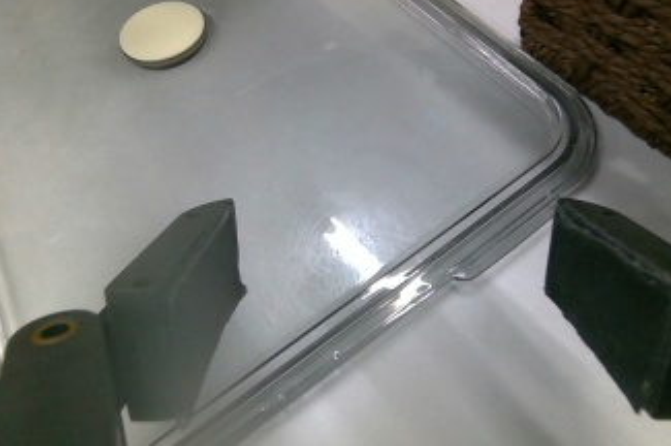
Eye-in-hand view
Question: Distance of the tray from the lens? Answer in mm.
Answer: roughly 154 mm

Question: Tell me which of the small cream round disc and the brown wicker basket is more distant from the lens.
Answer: the small cream round disc

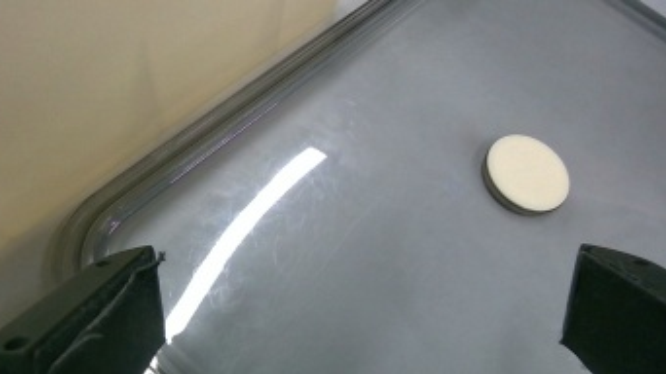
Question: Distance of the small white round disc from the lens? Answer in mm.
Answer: roughly 170 mm

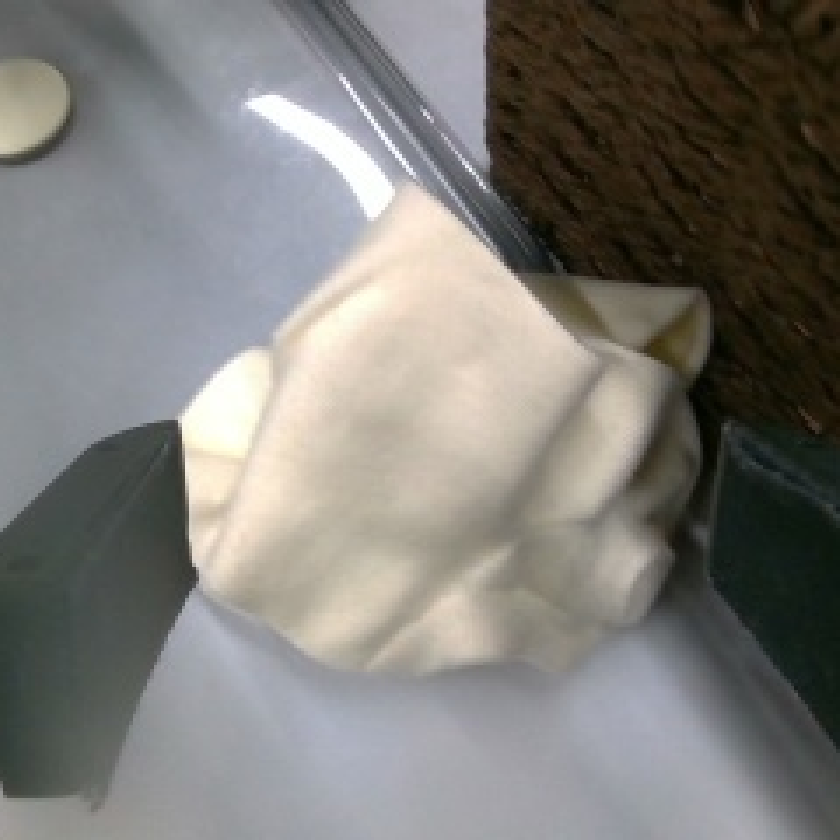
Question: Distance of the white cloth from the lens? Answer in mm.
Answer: roughly 133 mm

